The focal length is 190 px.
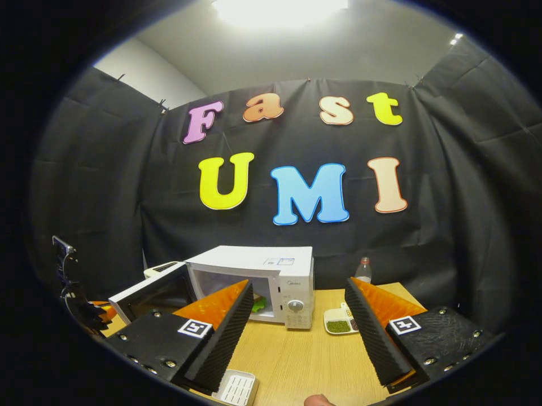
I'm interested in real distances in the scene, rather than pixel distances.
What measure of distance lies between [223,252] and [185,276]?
21.4 centimetres

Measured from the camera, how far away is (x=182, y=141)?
3.238 ft

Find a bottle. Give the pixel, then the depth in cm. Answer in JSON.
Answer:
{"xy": [363, 270], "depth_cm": 54.1}

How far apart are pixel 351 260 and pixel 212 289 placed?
0.59 metres

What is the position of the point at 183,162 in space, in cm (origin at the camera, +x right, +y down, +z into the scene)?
(-52.8, -27.2, 96.2)

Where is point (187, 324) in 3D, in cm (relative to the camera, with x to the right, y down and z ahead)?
(-4.7, 7.1, 6.7)

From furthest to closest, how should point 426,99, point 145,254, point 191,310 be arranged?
point 145,254 > point 426,99 > point 191,310

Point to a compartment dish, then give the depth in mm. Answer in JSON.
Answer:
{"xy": [341, 325], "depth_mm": 401}

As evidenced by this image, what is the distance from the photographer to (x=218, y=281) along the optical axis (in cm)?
57.2

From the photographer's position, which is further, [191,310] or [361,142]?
[361,142]

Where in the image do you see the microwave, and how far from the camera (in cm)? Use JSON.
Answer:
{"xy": [272, 265], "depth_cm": 49.3}

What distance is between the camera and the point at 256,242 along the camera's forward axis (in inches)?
32.22

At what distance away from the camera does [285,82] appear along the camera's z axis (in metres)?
0.90

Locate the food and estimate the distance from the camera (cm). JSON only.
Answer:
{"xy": [258, 305], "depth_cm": 52.1}

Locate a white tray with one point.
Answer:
[235, 388]

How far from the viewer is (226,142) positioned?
91.9 centimetres

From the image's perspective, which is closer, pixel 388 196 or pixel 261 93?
pixel 388 196

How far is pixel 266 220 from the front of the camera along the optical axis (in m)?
0.82

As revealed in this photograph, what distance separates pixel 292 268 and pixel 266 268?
72mm

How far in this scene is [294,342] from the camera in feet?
1.17

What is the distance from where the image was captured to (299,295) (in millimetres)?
407

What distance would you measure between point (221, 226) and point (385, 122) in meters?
1.04
